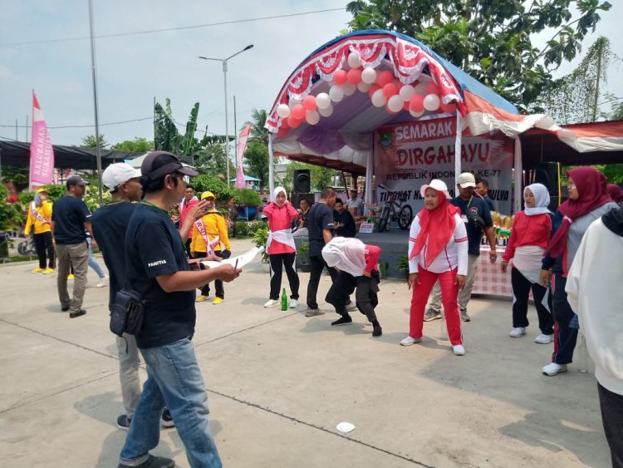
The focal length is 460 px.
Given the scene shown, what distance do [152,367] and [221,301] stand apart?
4.68 metres

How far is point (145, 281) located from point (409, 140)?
11705 mm

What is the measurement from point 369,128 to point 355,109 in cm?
149

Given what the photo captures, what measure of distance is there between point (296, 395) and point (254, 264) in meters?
6.76

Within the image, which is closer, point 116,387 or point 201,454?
point 201,454

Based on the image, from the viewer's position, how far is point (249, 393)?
3613 millimetres

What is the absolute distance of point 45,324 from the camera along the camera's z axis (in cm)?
580

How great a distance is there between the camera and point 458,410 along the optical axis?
328 centimetres

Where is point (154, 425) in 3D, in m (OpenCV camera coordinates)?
(-0.84, 1.02, 2.45)

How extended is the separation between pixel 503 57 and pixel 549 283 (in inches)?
726

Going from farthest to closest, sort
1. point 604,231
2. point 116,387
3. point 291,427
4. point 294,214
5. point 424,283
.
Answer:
point 294,214
point 424,283
point 116,387
point 291,427
point 604,231

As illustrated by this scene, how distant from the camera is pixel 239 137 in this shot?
2370 centimetres

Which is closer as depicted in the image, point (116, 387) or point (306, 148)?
point (116, 387)

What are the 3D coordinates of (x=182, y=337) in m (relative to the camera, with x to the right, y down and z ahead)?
(-0.61, 0.49, 2.15)

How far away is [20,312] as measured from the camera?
6480 millimetres

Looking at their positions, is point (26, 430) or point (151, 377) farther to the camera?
point (26, 430)

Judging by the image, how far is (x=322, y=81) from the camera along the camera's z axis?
9164 millimetres

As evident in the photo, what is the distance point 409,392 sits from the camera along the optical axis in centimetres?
358

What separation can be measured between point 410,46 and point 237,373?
245 inches

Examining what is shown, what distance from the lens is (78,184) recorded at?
587 cm

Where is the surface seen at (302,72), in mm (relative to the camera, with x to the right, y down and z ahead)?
(-174, -3206, 9133)

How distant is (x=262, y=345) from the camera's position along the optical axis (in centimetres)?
480

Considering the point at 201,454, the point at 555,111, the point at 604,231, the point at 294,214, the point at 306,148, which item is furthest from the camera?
the point at 555,111
